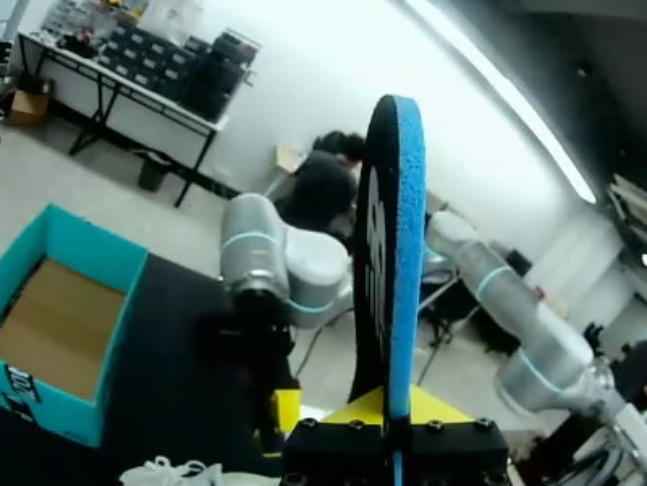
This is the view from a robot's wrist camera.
Compare the depth of point [434, 31] and point [518, 242]. Which is farther? Answer: Point [518, 242].
For this image, determine the depth of point [625, 154]. Round it. Don't use digits. Answer: Three hundred four centimetres.
How far is point [300, 5] from where the picture was taken? Round it. Don't use digits. Answer: Two hundred forty-seven centimetres.
depth from camera for point [264, 10]
Round it. Don't use digits. Answer: Two hundred forty-four centimetres.
